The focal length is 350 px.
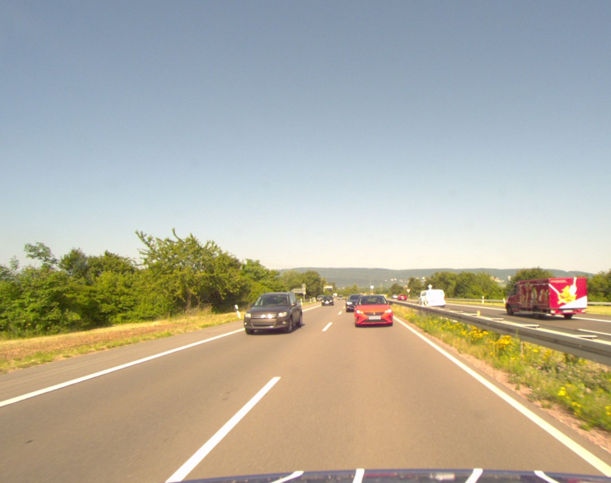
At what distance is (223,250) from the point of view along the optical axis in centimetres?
3919

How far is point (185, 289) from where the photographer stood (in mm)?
33656

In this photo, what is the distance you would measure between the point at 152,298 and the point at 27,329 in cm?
1156

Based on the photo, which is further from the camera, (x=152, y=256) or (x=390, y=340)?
(x=152, y=256)

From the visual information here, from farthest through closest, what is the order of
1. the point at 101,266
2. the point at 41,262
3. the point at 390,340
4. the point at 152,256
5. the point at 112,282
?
1. the point at 101,266
2. the point at 112,282
3. the point at 152,256
4. the point at 41,262
5. the point at 390,340

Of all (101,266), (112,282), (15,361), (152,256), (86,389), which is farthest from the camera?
(101,266)

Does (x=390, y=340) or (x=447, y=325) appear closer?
(x=390, y=340)

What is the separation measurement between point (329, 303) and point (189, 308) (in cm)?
1902

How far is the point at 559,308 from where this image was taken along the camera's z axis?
50.5 ft

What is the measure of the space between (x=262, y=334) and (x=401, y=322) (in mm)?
7342

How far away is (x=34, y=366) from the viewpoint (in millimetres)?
9729

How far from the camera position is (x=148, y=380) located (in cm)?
736

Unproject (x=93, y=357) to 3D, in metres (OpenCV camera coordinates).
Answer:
(-6.31, 3.60, 11.35)

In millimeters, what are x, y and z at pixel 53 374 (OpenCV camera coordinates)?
(-5762, 3175, 8794)

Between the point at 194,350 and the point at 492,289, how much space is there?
73.6 m

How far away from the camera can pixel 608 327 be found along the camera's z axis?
529 inches

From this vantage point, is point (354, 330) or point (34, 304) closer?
point (354, 330)

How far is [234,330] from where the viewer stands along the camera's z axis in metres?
17.6

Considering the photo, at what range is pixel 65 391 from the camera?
6.96m

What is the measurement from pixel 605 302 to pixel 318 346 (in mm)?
14054

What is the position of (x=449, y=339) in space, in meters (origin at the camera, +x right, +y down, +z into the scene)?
(4.43, 2.96, 9.84)

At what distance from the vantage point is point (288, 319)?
535 inches

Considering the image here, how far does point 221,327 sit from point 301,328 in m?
5.58
